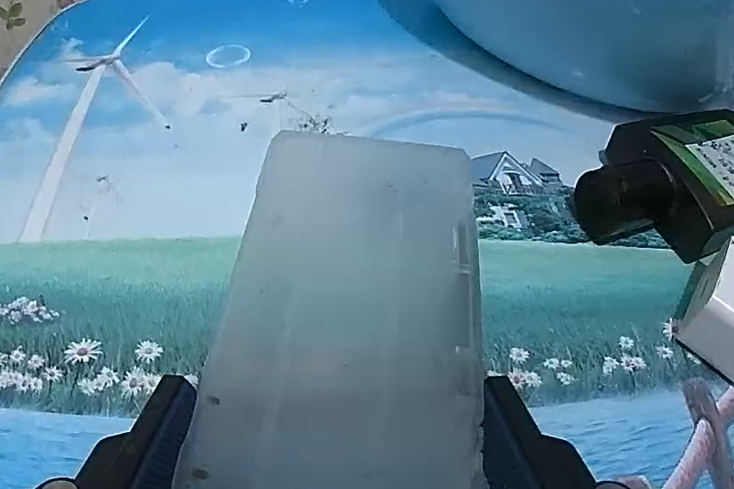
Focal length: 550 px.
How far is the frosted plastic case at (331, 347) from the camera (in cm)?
11.8
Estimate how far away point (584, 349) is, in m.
0.147
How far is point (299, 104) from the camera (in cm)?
21.8
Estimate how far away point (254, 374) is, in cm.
10.8
